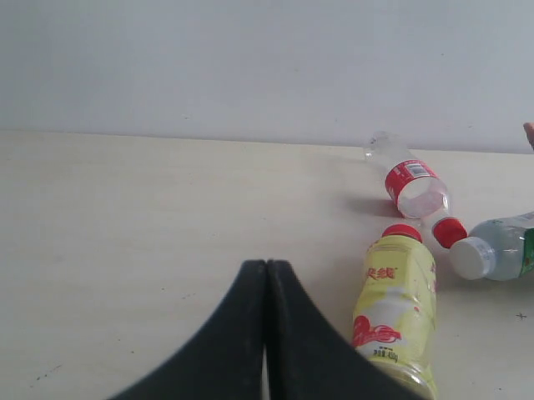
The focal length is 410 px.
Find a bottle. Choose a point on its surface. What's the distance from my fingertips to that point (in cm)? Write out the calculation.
Where the fingertips would meet: at (271, 290), depth ≈ 12.0 cm
Bottle: at (394, 316), depth ≈ 30.3 cm
Ahead = object depth - fingertip depth = 30.3 - 12.0 = 18.3 cm
Right of the fingertips ≈ 9.3 cm
Down from the fingertips ≈ 6.7 cm
Straight-line distance = sqrt(ahead^2 + right^2 + down^2) = sqrt(18.3^2 + 9.3^2 + 6.7^2) = 21.6 cm
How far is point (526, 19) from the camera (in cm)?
65.0
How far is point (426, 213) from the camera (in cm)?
48.3
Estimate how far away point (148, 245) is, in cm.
43.5
